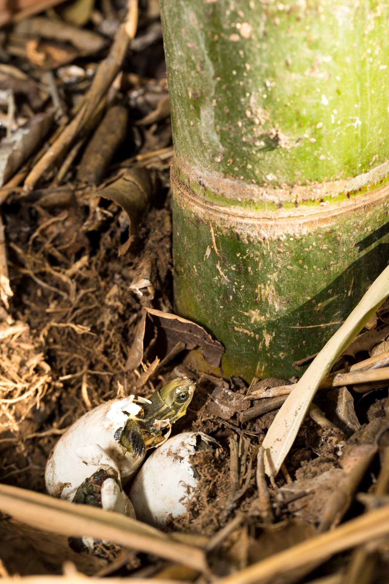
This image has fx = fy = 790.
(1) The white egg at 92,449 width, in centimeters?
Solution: 2
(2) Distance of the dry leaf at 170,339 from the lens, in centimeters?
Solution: 24
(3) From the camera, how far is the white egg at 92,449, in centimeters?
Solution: 20
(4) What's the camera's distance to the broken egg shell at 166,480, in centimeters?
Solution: 20
